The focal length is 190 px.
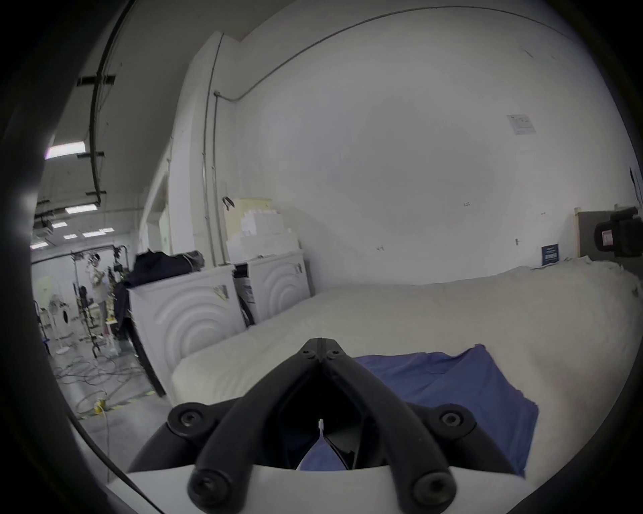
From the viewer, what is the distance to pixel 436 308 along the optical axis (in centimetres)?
69.7

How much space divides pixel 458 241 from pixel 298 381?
1305 millimetres

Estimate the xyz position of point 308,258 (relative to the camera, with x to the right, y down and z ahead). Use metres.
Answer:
(-0.121, 0.008, 1.663)

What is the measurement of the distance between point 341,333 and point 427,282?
0.807m

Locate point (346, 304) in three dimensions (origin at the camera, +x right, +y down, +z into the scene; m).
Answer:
(0.134, 0.254, 1.006)

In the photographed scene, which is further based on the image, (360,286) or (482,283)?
(360,286)

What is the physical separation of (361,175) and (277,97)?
1440 mm

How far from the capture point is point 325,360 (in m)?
0.084

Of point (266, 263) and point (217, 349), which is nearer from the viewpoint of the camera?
point (217, 349)

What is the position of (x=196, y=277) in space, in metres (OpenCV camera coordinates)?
(-0.587, 0.092, 0.764)

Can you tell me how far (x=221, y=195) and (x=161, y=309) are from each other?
157.4cm

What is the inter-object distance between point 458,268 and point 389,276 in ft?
1.618

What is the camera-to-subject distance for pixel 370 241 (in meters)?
1.341

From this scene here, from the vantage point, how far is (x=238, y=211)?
132.8 centimetres

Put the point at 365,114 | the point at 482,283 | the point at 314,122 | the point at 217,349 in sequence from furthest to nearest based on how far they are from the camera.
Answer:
1. the point at 314,122
2. the point at 365,114
3. the point at 482,283
4. the point at 217,349

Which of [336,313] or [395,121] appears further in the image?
[395,121]

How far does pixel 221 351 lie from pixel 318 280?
108.4cm

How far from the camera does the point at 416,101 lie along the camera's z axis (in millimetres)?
953

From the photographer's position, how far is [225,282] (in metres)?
0.906

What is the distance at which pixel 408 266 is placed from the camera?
1218mm

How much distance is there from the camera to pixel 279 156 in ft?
5.456

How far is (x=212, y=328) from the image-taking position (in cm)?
79.0

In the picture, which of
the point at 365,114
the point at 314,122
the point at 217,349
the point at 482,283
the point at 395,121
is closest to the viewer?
the point at 217,349
